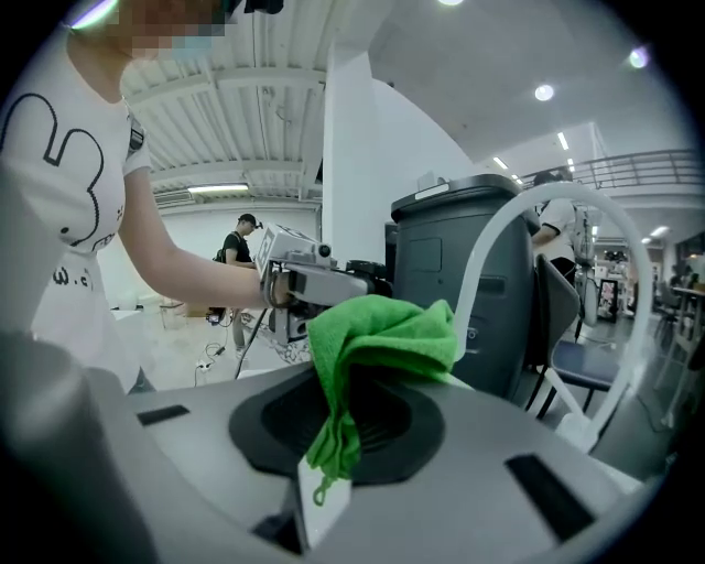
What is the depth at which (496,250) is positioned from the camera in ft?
1.261

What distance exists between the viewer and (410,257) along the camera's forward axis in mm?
648

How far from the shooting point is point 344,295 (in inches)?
4.83

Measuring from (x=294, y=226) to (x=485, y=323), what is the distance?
388.4 cm

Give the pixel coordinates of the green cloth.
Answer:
(380, 335)

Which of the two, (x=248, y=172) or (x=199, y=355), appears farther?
(x=248, y=172)

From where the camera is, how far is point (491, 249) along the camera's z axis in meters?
0.393

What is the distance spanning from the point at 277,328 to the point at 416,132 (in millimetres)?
2718

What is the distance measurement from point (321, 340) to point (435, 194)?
57.6cm

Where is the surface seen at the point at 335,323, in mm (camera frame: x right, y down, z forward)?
(-5, 25, 94)

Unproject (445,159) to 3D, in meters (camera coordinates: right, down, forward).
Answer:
(1.438, -1.728, 1.842)

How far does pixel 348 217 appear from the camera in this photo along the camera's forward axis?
0.643m

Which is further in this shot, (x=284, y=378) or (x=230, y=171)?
(x=230, y=171)

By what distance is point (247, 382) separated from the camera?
2.52 inches

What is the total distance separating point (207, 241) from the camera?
3.007 m

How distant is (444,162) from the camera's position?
183.0 centimetres

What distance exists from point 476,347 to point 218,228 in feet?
14.404

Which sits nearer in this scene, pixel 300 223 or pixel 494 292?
pixel 494 292
